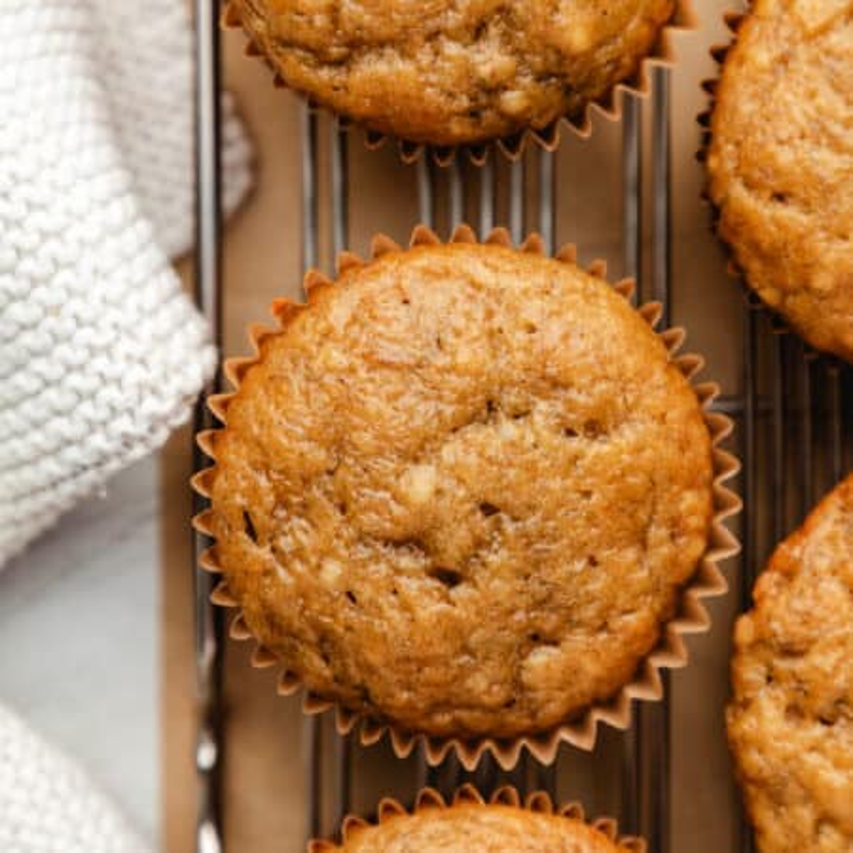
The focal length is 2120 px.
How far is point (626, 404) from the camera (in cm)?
27.3
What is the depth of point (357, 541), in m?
0.274
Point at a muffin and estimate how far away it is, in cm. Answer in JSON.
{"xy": [463, 491], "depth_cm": 27.2}
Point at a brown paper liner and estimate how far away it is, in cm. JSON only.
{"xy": [670, 628], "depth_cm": 28.0}
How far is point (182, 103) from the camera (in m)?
0.304
